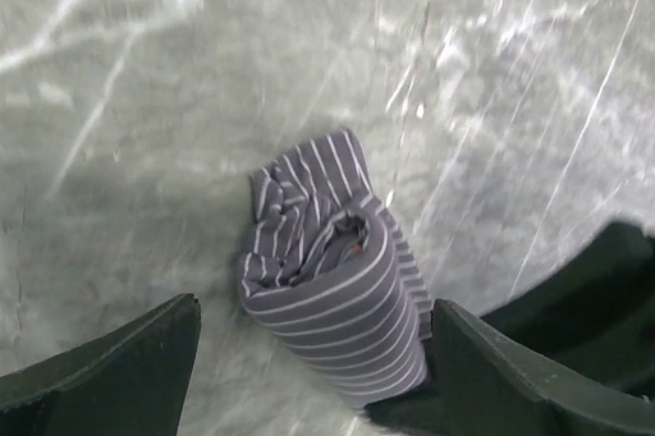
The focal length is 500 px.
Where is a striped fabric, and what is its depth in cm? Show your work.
Position in the image: (308, 200)
Edge pixels: (271, 163), (385, 398)
Span in pixels = sqrt((385 - 271)^2 + (398 - 163)^2) = 261 px
True span ≈ 10.2 cm
Depth = focal length * true span / span in pixels = 500 * 10.2 / 261 = 19.5 cm
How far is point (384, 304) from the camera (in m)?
0.166
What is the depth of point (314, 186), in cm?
19.9
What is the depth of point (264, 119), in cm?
19.0
